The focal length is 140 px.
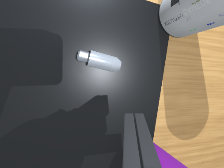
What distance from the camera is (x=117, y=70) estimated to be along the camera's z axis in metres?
0.18

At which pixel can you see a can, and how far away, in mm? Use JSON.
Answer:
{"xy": [212, 0], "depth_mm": 116}

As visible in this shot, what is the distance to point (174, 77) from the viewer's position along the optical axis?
217 millimetres

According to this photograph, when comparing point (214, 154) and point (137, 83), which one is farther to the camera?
point (214, 154)

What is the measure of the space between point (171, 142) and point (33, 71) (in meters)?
0.23

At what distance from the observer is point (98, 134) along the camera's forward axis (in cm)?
20.3

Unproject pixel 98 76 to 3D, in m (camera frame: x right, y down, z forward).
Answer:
(-0.018, -0.011, 0.193)

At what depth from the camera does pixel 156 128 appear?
22.1cm

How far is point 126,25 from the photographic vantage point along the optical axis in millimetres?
192

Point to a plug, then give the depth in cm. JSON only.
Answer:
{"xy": [100, 60], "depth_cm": 17.2}

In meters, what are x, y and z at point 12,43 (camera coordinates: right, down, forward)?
(-0.113, -0.047, 0.170)

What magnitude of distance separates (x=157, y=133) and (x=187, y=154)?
0.07 meters

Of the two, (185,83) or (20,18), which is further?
(185,83)

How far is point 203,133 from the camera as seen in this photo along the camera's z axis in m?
0.24

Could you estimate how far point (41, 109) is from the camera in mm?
185

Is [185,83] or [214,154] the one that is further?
[214,154]

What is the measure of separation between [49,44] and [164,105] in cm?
18.2

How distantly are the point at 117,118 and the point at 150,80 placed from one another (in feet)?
0.24

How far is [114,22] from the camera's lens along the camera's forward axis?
7.44 inches
